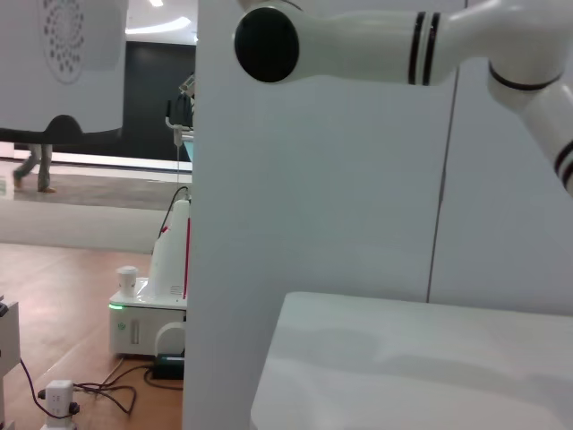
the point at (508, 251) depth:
81 centimeters
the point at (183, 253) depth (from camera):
210 centimeters
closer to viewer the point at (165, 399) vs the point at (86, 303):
the point at (165, 399)
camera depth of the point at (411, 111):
78 centimeters
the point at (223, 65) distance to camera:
78 centimeters
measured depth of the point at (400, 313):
76 centimeters
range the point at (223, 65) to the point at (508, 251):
50 centimeters
